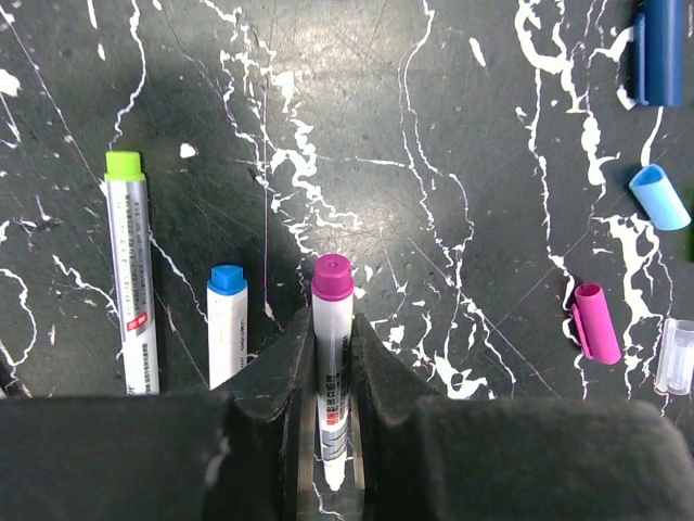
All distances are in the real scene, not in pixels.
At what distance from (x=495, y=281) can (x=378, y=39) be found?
0.104m

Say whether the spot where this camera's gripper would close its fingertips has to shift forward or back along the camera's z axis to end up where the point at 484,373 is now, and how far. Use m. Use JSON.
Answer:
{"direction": "forward", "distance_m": 0.043}

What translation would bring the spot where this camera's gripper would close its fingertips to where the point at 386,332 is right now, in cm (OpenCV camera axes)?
(2.1, 0.9, 2.2)

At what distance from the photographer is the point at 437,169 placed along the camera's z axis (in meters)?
0.154

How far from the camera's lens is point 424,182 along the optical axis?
0.155 metres

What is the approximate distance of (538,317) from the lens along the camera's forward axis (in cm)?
19.0

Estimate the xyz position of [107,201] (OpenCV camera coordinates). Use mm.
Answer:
(-67, -18, 122)

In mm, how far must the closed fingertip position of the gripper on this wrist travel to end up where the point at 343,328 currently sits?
38

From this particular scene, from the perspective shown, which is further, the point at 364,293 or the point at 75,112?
the point at 364,293

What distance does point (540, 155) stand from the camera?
0.536 ft

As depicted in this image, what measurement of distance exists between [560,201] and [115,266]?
0.167 meters

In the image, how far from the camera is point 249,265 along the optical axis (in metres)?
0.147

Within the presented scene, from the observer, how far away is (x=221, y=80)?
127 millimetres

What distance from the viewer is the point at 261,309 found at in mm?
154

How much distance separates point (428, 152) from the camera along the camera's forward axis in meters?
0.151

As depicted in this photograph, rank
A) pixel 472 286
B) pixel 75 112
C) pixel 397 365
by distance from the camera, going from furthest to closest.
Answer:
pixel 472 286
pixel 75 112
pixel 397 365

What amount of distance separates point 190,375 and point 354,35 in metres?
0.129

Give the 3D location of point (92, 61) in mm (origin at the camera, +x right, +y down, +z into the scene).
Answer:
(-68, -56, 117)

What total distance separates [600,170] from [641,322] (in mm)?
88

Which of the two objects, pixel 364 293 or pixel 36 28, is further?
pixel 364 293

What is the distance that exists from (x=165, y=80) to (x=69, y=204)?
4.7cm

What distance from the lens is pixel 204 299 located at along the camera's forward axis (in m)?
0.147

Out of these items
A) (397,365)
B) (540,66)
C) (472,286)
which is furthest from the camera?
(472,286)

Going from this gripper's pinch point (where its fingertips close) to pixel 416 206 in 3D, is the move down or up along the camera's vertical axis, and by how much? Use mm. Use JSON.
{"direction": "up", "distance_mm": 40}

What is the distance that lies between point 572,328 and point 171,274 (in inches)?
6.94

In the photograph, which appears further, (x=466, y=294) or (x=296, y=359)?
(x=466, y=294)

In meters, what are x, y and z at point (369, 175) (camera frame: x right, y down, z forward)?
(0.010, -0.031, 0.148)
